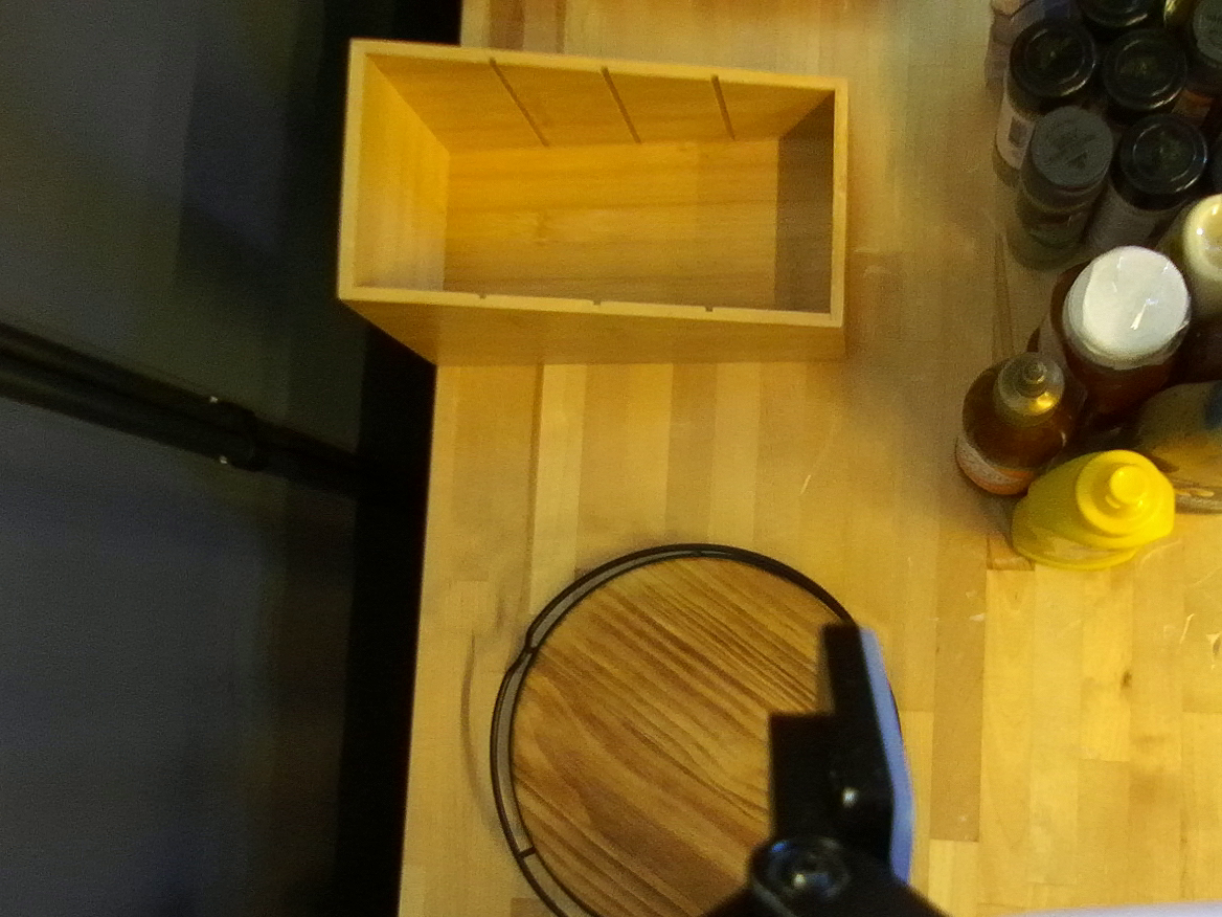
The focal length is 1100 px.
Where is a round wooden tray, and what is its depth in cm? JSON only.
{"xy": [670, 653], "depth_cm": 65.4}
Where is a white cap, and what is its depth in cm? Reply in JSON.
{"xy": [1124, 315], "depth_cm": 51.1}
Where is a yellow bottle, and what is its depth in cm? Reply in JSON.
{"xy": [1095, 508], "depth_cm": 51.7}
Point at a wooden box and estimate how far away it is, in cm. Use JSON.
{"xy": [593, 209], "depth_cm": 70.1}
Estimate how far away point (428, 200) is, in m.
0.689
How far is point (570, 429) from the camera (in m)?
0.702
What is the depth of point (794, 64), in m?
0.700
